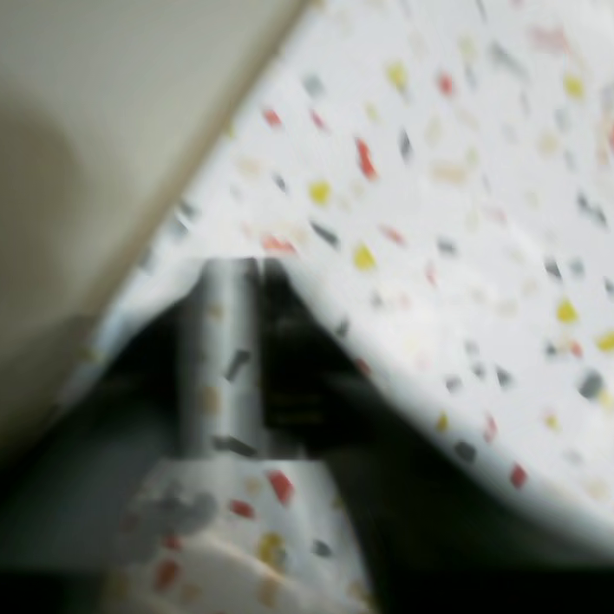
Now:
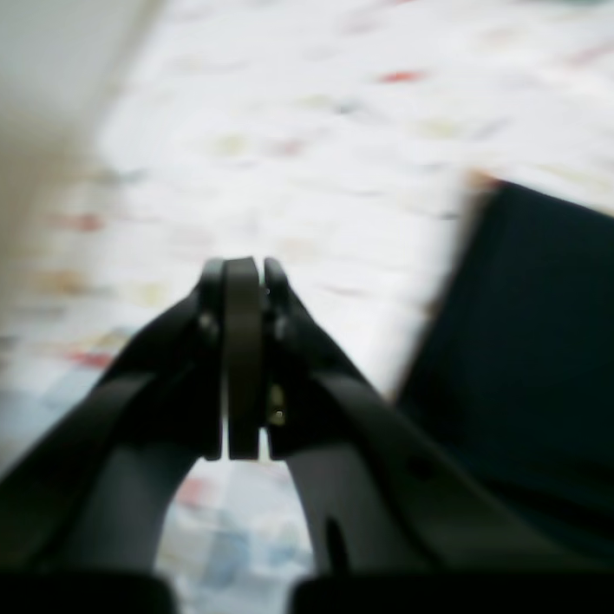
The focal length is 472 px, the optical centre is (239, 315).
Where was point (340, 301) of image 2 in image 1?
[523, 239]
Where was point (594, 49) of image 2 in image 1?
out of view
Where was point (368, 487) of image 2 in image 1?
on the gripper
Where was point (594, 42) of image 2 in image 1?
out of view
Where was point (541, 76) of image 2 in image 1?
out of view
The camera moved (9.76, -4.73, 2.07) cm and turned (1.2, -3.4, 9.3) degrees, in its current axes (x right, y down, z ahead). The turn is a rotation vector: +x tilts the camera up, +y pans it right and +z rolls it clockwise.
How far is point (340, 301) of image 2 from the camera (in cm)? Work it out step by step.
Match in image 1: (523, 239)
Lens distortion: small
Corrected for the turn = (523, 239) rotated by (-1.2, 3.4, -9.3) degrees = (545, 198)
Disparity in x = 545 − 340 = 205 px
Pixels from centre = 545 − 239 = 306 px
Depth = (focal length × move right − pixels from centre × move ahead) / disparity = (472 × 9.76 − 306 × 2.07) / 205 = (4606.72 − 633.42) / 205 = 3973.3 / 205 = 19.4 cm
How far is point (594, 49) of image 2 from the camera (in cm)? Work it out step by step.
Match in image 1: out of view, so can't triangulate
Estimated depth ≈ 20.6 cm
